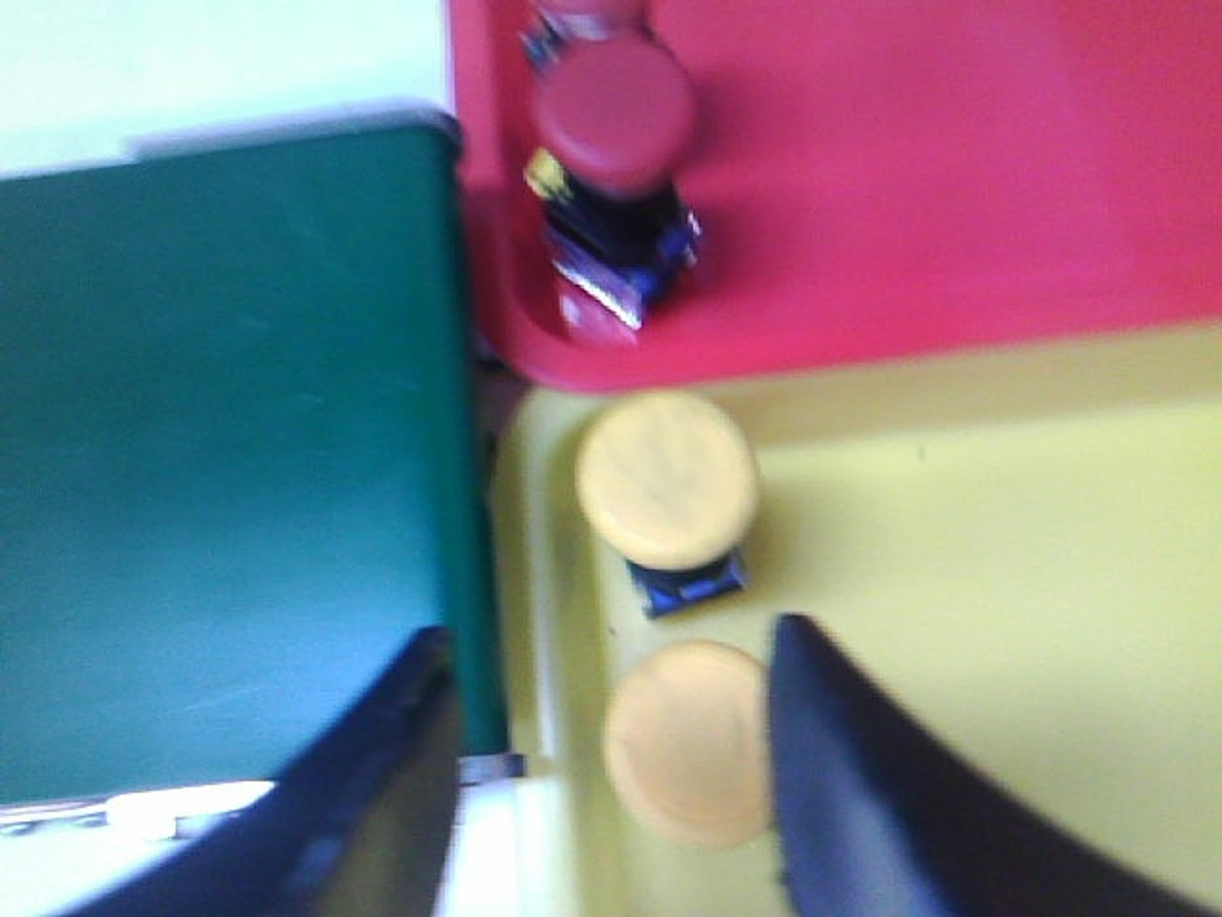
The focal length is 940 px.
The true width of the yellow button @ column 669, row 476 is 39 mm.
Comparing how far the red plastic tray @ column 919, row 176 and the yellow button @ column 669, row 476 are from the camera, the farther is the red plastic tray.
